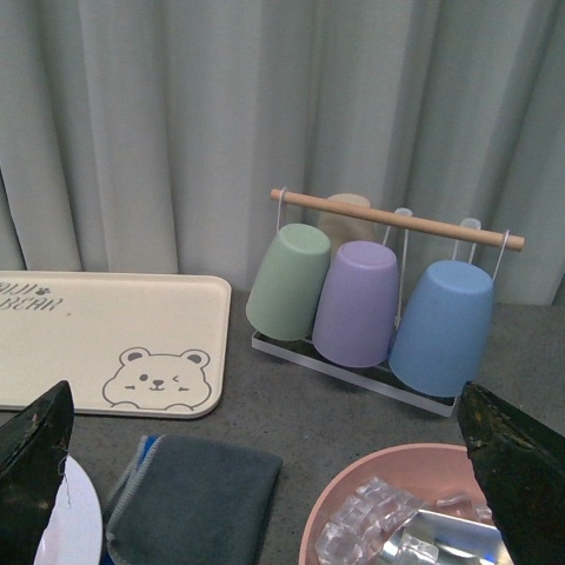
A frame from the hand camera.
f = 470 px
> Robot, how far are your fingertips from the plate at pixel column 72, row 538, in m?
Around 0.311 m to the plate at pixel column 72, row 538.
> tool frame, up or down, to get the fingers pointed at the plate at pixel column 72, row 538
In the gripper frame, the vertical direction toward the plate at pixel column 72, row 538 is down.
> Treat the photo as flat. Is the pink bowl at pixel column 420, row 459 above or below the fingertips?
In the photo, the pink bowl at pixel column 420, row 459 is below the fingertips.
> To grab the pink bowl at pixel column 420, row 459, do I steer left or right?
right
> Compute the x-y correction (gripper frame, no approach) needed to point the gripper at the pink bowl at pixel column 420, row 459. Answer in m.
Go 0.129 m to the right and 0.189 m down.
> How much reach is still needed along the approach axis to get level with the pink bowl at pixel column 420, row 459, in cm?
Approx. 14.0 cm.
